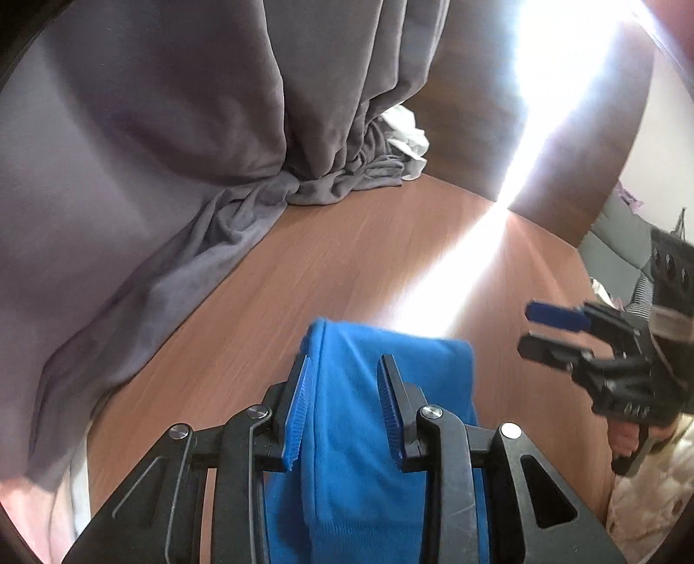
Q: Find the difference in distance from the camera, the point at (194, 366) versus the blue pants at (360, 439).
A: 42 mm B: 89 mm C: 187 mm D: 20 mm
A: A: 42 mm
Q: Find the difference in distance from the camera, the point at (275, 231) versus the point at (456, 418).
A: 264 mm B: 391 mm
A: A: 264 mm
Q: Find the difference in distance from the camera, the point at (519, 192) versus the wooden table at (348, 242).
A: 126 mm B: 84 mm
A: A: 126 mm
Q: What distance separates the point at (266, 455) from the camera?
A: 40 mm B: 64 mm
A: B: 64 mm
Q: How far is it from the point at (287, 138) over to the blue pants at (360, 439)?
A: 665 mm B: 149 mm C: 315 mm D: 70 mm
A: C: 315 mm
Q: What distance separates the point at (343, 278) from the camera?
A: 182 mm B: 303 mm C: 110 mm
A: B: 303 mm
Q: In this picture, how far from the camera is the point at (287, 138)?
A: 1158 mm B: 2382 mm C: 562 mm D: 273 mm
A: D: 273 mm
